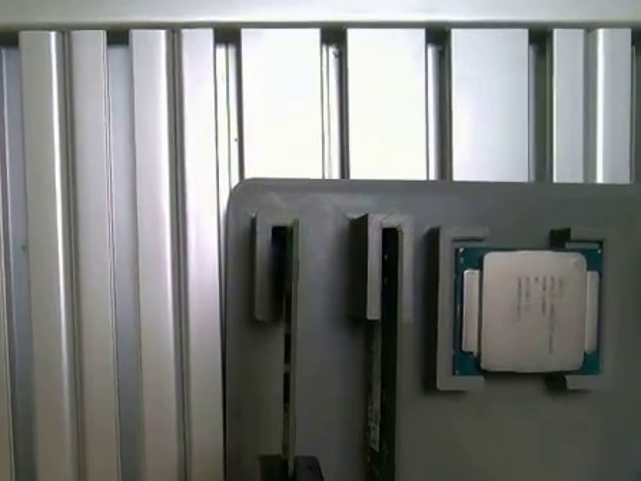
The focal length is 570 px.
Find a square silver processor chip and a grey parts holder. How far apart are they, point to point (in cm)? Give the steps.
Square silver processor chip: at (532, 289), depth ≈ 19.3 cm
Grey parts holder: at (532, 461), depth ≈ 21.0 cm
Offset across the image ≈ 6.4 cm
Depth offset = 21.0 - 19.3 = 1.7 cm
Distance = √(offset across the image² + depth offset²) = √(6.4² + 1.7²) = 6.6 cm
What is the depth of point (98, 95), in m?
0.21
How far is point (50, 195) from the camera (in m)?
0.21
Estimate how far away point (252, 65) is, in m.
0.21
